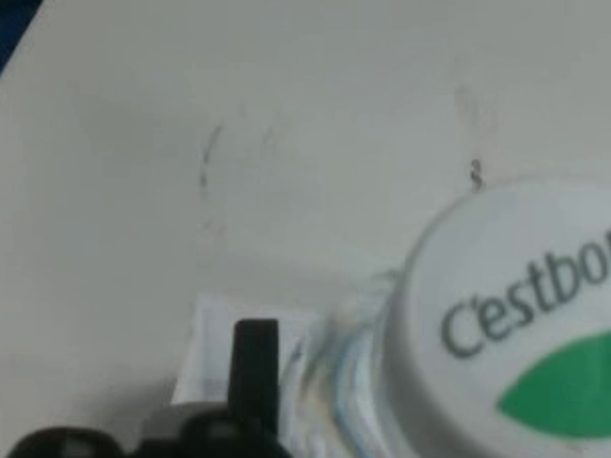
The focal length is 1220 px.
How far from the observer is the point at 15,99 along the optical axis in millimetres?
544

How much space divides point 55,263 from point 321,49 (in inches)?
6.29

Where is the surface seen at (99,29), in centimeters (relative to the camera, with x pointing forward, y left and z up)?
(56.4, 9.6, 9.4)

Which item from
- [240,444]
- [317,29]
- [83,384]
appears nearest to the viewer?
[240,444]

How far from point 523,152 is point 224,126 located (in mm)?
133

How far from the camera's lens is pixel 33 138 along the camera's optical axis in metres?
0.535

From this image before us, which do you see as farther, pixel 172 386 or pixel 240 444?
pixel 172 386

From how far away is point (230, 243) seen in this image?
0.518 metres

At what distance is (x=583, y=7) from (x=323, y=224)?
172mm

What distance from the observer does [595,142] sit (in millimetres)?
551

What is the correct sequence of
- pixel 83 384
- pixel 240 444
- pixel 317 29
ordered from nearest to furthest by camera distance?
pixel 240 444, pixel 83 384, pixel 317 29

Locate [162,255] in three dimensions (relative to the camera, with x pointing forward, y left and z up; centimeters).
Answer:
(51.4, 6.1, -1.1)

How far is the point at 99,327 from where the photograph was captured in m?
0.498

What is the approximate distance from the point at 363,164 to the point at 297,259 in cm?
5.5

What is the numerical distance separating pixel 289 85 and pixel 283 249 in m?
0.083

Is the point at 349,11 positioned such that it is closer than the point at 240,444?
No

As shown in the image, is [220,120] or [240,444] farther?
[220,120]

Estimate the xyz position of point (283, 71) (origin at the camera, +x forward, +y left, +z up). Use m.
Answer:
(0.558, 0.010, 0.073)

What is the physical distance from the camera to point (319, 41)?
56.7 cm

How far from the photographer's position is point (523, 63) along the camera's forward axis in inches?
22.35

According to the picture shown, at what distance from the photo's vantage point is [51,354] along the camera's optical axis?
492 millimetres

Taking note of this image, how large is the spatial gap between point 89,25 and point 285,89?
3.88 inches

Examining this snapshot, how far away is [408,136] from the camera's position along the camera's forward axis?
54.6cm
